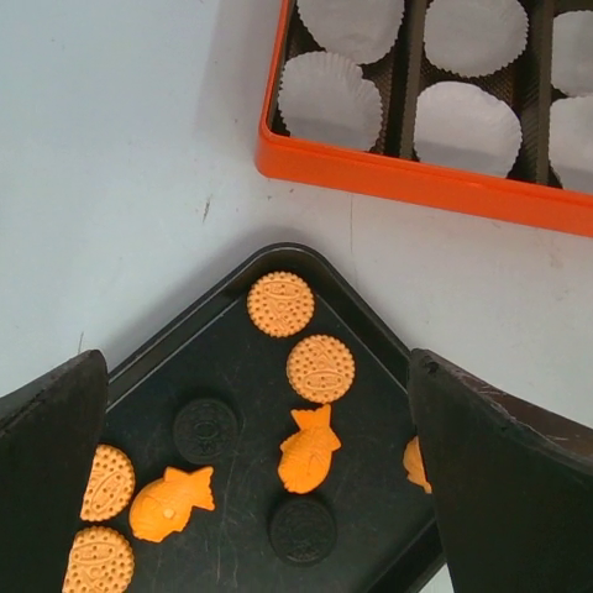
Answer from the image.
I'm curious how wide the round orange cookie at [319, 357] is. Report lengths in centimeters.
4.7 centimeters
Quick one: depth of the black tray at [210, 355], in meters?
0.386 meters
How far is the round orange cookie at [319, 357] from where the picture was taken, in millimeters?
382 millimeters
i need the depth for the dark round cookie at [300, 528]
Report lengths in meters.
0.354 meters
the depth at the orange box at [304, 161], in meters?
0.384 meters
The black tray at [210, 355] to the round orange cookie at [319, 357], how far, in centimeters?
7.9 centimeters
